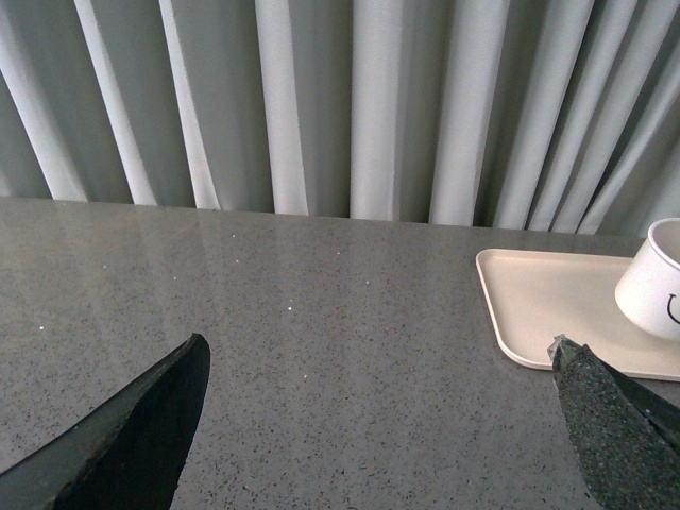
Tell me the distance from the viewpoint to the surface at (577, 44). Looks like 50.6 cm.
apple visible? No
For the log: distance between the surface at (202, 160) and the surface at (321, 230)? About 21.4 cm.
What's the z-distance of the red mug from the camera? I can't answer that: there isn't a red mug in the photo.
